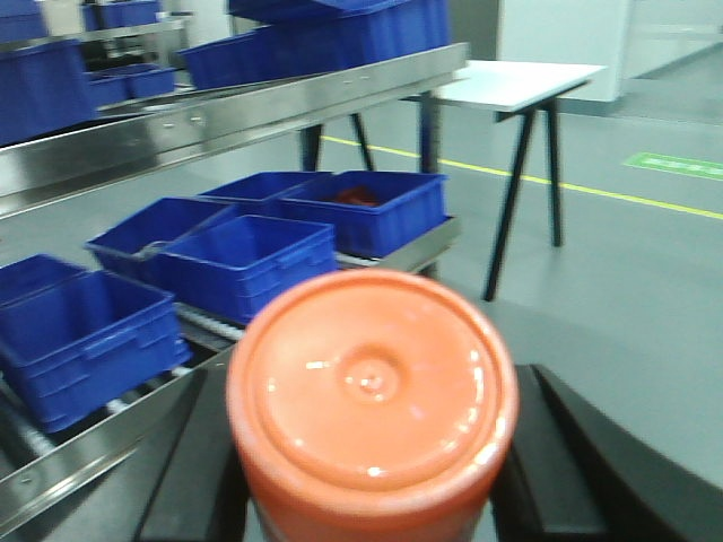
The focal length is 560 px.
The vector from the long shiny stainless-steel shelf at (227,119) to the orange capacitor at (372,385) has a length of 98 cm.
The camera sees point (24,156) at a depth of 83 cm.
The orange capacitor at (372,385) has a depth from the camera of 9 cm.
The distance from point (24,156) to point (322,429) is 91 cm.
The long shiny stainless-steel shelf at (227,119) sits 100 cm from the camera.
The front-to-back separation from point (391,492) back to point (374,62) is 120 cm.
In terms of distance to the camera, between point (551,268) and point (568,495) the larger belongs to point (551,268).
